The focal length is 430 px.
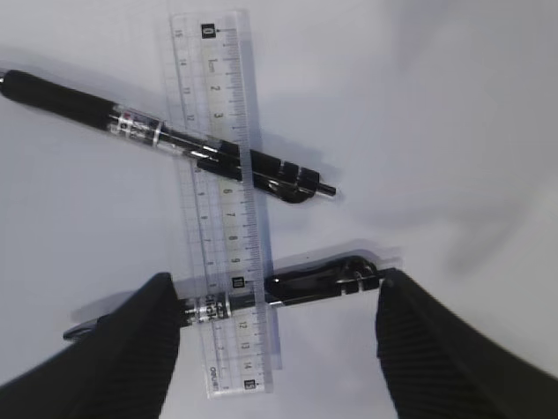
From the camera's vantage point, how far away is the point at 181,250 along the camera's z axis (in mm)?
189

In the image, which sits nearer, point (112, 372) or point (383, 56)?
point (112, 372)

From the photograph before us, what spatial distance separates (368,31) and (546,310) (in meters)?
0.157

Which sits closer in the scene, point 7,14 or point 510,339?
point 7,14

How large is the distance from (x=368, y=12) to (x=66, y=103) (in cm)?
12.1

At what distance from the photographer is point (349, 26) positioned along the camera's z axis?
0.170 metres

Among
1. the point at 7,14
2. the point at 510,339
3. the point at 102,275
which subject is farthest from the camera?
the point at 510,339

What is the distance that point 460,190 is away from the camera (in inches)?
7.56

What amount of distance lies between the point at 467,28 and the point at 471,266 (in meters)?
0.104

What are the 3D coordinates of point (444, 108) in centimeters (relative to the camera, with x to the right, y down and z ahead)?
(7.0, -4.2, 18.2)

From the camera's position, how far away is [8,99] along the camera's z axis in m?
0.168

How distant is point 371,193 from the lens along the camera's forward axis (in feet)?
0.621

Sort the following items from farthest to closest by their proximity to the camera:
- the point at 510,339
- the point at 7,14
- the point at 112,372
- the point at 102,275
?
1. the point at 510,339
2. the point at 102,275
3. the point at 7,14
4. the point at 112,372

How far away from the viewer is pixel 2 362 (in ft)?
0.652

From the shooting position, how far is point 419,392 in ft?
0.304

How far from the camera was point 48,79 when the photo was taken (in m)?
0.166

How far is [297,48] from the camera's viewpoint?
6.72 inches

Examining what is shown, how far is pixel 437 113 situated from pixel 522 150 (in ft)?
0.139

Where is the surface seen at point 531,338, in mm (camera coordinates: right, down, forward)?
(123, 63, 216)

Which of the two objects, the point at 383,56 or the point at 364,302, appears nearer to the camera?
the point at 383,56

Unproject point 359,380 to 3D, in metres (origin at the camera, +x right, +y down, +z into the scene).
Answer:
(0.039, 0.083, 0.216)

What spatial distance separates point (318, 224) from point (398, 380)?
0.094 meters

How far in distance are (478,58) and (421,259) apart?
9.0 centimetres
